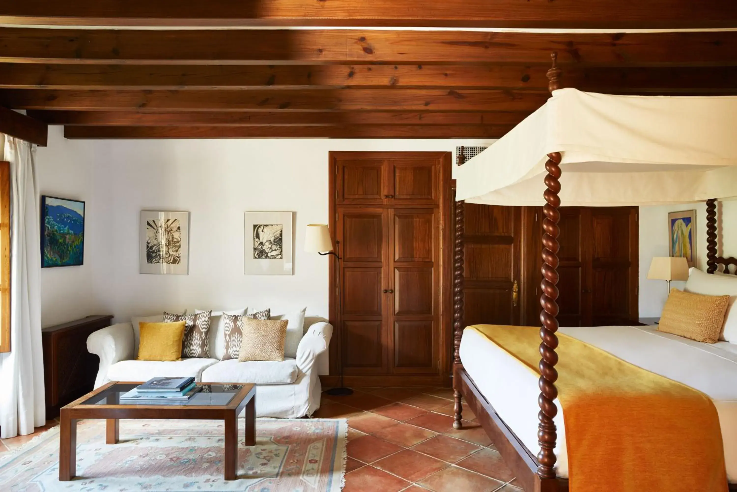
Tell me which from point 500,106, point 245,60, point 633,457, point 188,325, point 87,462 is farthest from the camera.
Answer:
point 188,325

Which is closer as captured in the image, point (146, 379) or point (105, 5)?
point (105, 5)

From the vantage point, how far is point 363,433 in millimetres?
4129

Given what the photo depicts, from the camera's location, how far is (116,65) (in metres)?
3.51

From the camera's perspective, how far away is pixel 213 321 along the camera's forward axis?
5098mm

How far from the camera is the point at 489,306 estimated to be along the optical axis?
5527 millimetres

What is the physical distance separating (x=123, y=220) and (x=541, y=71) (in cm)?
436

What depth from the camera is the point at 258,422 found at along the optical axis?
4332 mm

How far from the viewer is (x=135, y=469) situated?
341cm

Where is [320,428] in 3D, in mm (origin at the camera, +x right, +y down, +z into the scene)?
(-397, 1511, 4207)

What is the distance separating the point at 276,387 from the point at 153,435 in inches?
40.5

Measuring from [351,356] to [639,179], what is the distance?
10.6 ft

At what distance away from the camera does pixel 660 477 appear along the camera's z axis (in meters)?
2.21

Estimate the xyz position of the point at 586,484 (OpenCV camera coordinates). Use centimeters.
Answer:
(94, 102, 219)

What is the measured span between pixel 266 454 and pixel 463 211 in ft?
8.49

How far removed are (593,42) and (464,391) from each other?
2.64m

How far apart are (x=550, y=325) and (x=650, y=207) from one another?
13.4 ft

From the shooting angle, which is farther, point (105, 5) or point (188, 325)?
point (188, 325)

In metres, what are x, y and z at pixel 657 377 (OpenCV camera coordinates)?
(1.50, 0.69, 2.65)

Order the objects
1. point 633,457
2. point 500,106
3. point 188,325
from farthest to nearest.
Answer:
point 188,325, point 500,106, point 633,457

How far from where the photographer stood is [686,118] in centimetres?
221

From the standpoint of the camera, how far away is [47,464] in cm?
349

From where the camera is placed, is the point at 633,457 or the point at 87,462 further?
the point at 87,462
